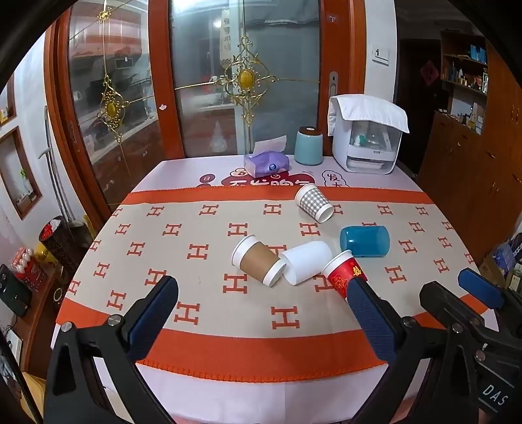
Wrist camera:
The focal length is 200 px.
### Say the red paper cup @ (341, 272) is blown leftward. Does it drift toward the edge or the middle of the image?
the middle

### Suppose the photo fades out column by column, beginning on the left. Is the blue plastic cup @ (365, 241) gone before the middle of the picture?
no

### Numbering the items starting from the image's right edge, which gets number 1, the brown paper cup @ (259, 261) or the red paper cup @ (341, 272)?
the red paper cup

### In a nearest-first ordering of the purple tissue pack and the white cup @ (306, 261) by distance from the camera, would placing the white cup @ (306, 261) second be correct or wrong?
wrong

